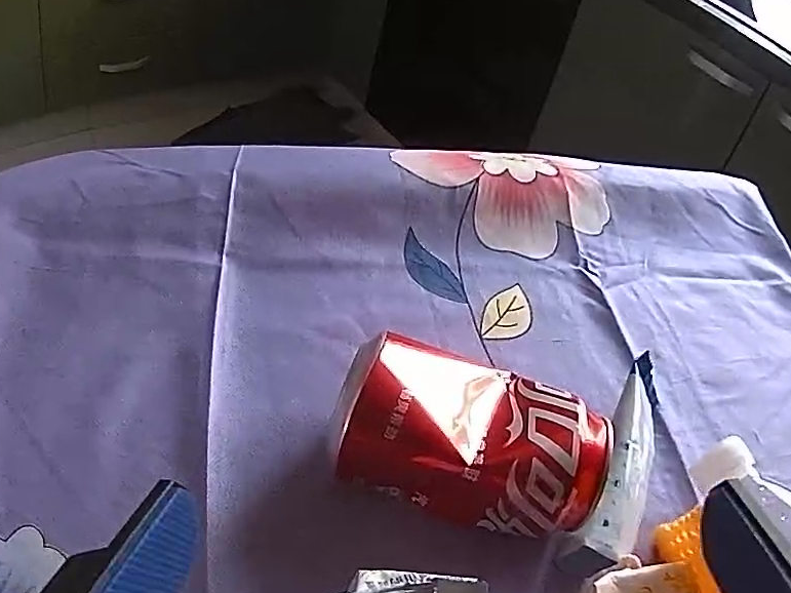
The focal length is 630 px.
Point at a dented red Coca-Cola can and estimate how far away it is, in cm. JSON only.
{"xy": [484, 447], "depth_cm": 23.8}
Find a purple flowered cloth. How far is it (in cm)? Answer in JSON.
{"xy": [103, 326], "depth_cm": 28.6}
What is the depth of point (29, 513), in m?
0.215
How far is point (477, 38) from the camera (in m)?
1.295
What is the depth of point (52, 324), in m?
0.277
